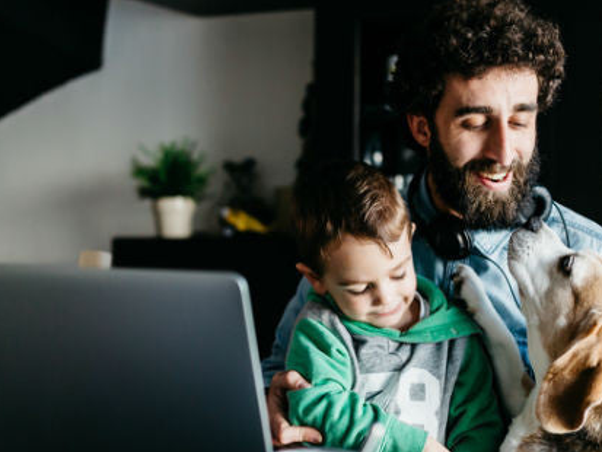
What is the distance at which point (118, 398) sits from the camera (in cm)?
88

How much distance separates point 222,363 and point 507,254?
750mm

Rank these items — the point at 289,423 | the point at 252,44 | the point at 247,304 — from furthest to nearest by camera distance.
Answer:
the point at 252,44 → the point at 289,423 → the point at 247,304

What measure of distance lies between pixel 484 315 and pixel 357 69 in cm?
125

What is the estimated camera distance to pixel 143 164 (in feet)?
10.7

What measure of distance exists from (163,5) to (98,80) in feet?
1.64

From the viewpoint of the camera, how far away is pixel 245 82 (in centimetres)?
306

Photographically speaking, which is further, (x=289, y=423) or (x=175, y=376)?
(x=289, y=423)

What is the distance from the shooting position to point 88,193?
338 cm

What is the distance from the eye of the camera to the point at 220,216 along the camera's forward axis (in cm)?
296

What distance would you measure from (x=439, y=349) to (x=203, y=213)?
6.06ft

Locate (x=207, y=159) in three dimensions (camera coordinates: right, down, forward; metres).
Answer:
(-0.32, -0.23, 3.13)

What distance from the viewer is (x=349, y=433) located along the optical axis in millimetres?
1275

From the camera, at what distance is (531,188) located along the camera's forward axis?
1546mm

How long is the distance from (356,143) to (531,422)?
52.4 inches

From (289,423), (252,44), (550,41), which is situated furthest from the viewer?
(252,44)

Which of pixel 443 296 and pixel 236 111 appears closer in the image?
pixel 443 296

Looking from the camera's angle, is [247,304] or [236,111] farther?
[236,111]

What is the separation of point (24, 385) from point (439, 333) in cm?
68

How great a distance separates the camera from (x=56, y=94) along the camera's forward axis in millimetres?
3448

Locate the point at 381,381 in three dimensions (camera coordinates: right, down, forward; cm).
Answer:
(13, 25, 140)

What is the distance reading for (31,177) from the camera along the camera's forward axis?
349 centimetres

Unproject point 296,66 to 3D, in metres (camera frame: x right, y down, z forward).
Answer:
(-0.01, -0.53, 2.97)
